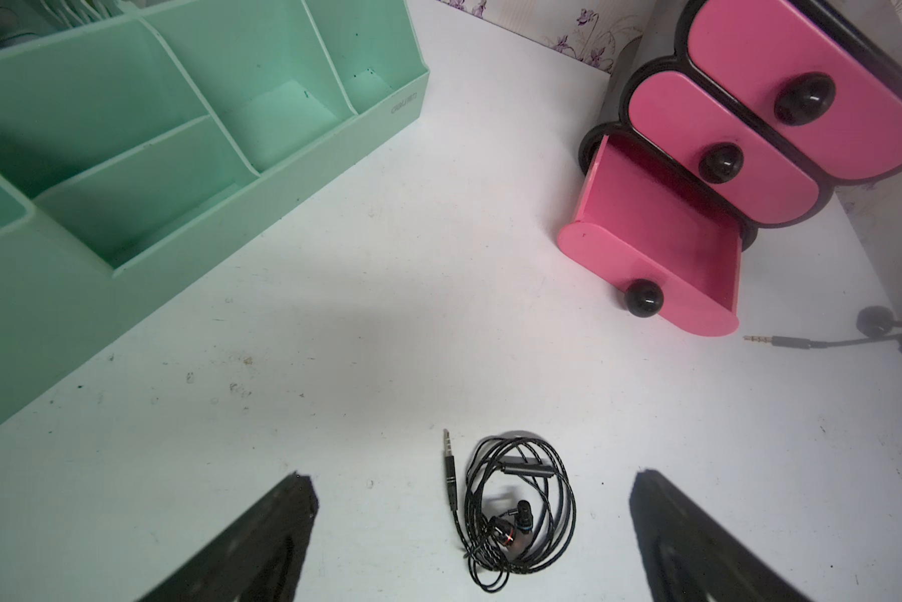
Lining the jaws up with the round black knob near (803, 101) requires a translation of 215 millimetres to the right and 96 millimetres up.
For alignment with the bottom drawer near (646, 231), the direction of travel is right.
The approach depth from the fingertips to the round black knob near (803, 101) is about 188 millimetres.
